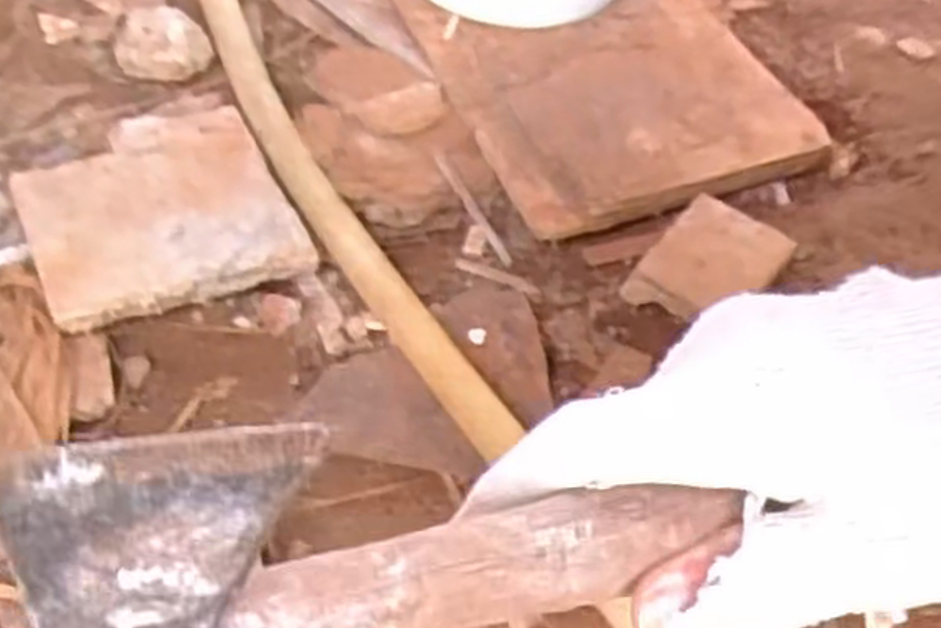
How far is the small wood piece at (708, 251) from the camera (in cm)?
49.9
